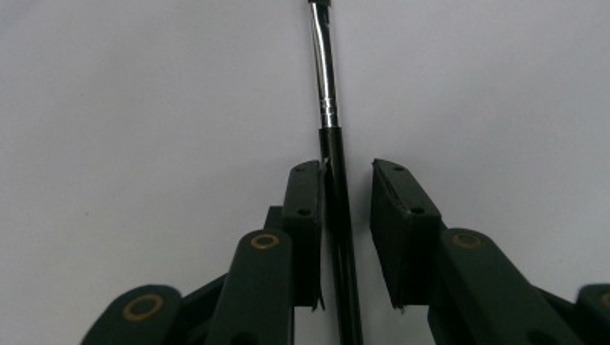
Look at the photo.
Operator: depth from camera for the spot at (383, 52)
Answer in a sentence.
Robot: It's 111 mm away.
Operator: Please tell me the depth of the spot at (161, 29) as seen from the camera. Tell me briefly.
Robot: 116 mm from the camera.
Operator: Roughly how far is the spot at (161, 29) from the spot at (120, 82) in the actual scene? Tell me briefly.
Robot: 23 mm
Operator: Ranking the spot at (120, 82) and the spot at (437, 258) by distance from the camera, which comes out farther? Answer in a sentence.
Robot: The spot at (120, 82) is the farther one.
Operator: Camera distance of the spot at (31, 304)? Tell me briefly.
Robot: 117 mm from the camera.
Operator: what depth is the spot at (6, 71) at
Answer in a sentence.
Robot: Its depth is about 119 mm.
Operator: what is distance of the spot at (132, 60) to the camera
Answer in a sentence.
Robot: The depth is 116 mm.
